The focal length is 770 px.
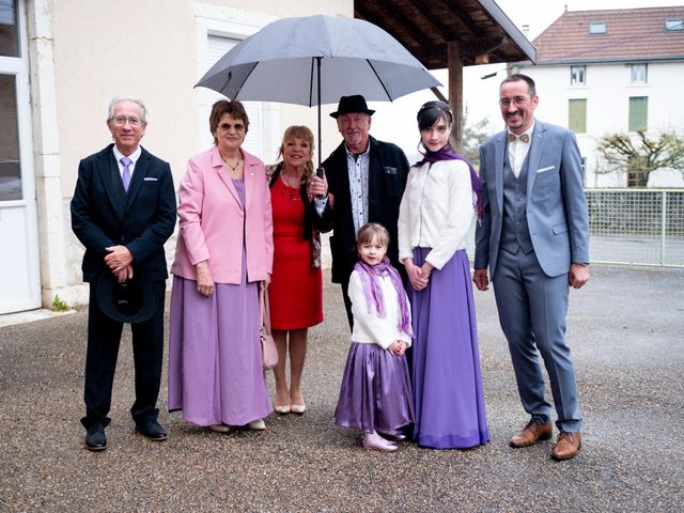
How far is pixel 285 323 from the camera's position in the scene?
491 cm

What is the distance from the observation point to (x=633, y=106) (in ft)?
130

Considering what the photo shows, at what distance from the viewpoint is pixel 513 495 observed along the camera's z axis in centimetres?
362

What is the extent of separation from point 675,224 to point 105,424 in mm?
10647

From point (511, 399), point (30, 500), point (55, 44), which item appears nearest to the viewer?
point (30, 500)

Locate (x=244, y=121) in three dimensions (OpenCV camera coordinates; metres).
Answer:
(-0.57, -0.79, 4.53)

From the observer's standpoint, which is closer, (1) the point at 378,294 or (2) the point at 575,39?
(1) the point at 378,294

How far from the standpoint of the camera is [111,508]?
11.4 ft

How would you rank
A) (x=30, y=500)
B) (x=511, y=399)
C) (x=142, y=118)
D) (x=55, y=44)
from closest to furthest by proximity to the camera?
1. (x=30, y=500)
2. (x=142, y=118)
3. (x=511, y=399)
4. (x=55, y=44)

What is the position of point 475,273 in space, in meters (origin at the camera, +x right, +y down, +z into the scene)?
(0.81, 0.10, 4.68)

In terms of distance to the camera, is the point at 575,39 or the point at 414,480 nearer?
the point at 414,480

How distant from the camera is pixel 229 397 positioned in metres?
4.47

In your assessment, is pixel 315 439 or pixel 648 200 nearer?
pixel 315 439

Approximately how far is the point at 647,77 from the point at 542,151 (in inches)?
1539

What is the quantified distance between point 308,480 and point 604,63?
39812 millimetres

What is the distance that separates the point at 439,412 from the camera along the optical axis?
4.27 metres

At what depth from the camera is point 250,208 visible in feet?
14.8

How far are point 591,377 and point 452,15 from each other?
25.8ft

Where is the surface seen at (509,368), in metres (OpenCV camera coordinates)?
(1.34, 0.89, 6.18)

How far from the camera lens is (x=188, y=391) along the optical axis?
444 centimetres

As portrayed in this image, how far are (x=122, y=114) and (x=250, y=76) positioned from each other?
126 centimetres

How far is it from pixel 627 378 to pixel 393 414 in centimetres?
246

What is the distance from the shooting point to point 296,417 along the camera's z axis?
193 inches
